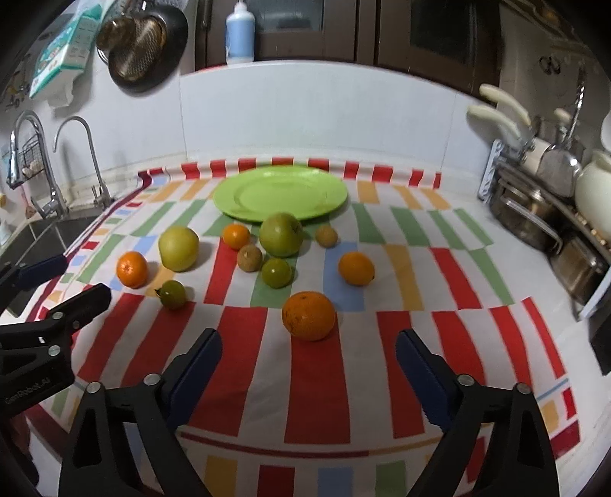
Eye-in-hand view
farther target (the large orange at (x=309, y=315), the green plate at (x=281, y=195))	the green plate
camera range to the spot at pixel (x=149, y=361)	154 millimetres
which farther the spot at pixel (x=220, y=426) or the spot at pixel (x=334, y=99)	the spot at pixel (x=334, y=99)
